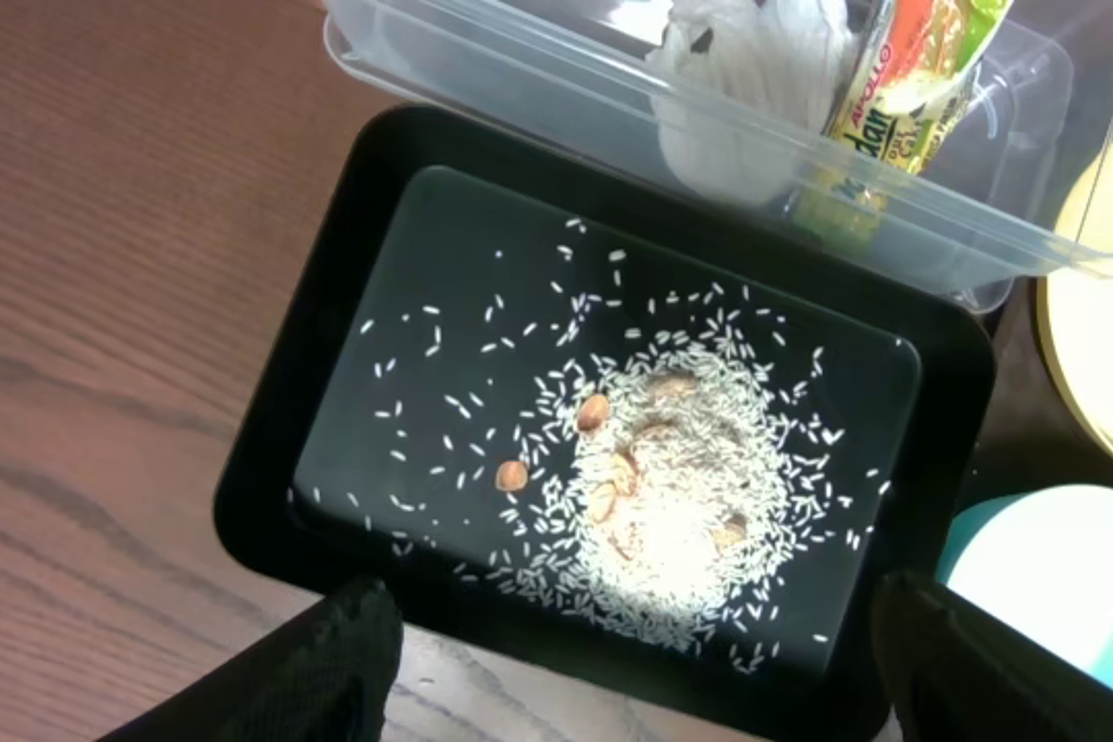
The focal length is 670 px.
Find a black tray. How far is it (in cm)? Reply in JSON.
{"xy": [452, 194], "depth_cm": 29.2}
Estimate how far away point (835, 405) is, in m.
0.304
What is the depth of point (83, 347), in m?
0.279
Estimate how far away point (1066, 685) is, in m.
0.058
